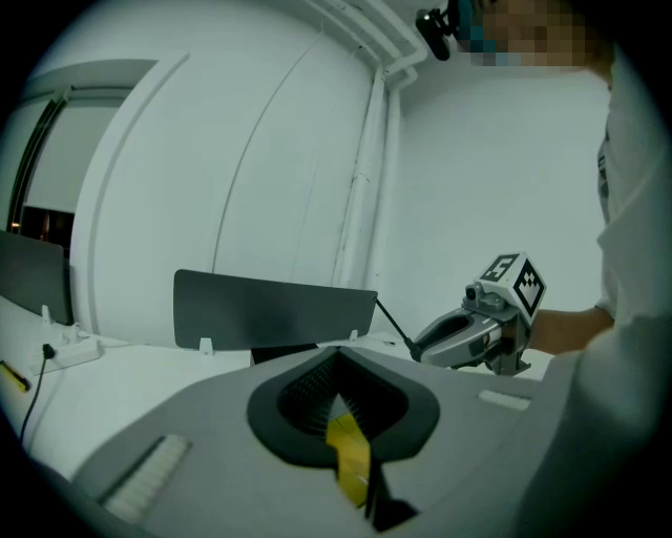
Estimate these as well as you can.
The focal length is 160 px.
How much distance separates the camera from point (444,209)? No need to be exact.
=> Looks like 0.76 metres.
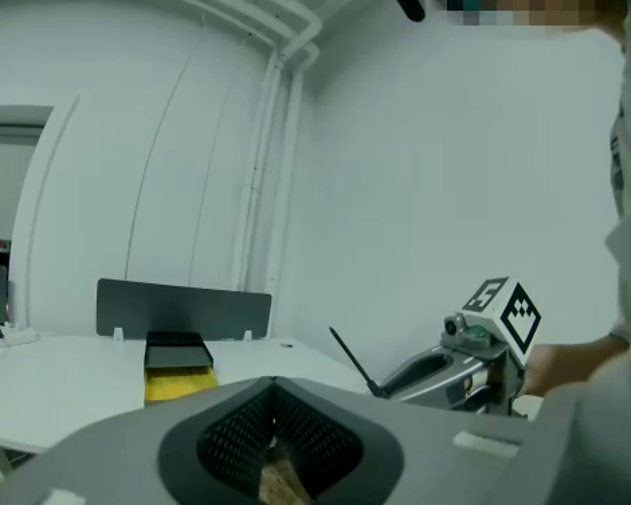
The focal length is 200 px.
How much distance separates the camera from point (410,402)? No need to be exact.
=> Looks like 0.15 metres.
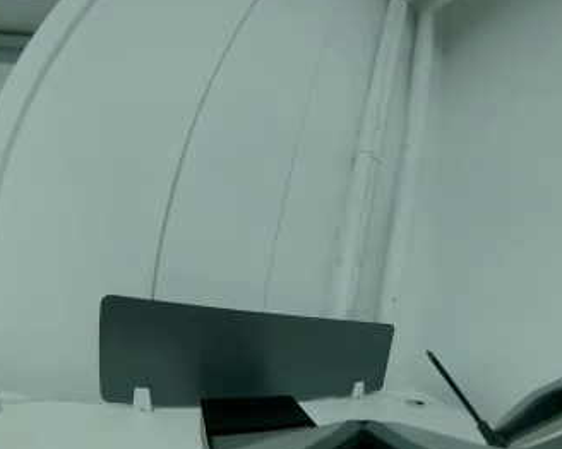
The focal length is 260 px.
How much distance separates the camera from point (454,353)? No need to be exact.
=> Looks like 0.66 metres.
